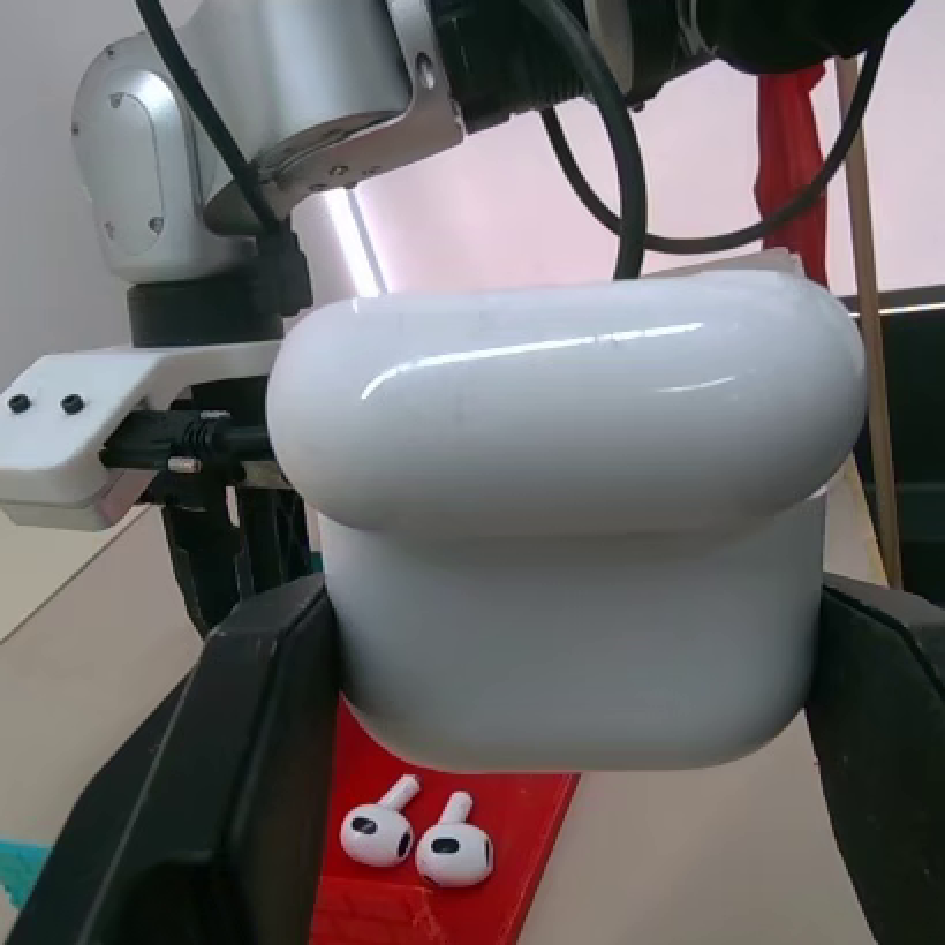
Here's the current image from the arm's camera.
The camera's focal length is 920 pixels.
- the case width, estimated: 0.048 m
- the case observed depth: 0.077 m
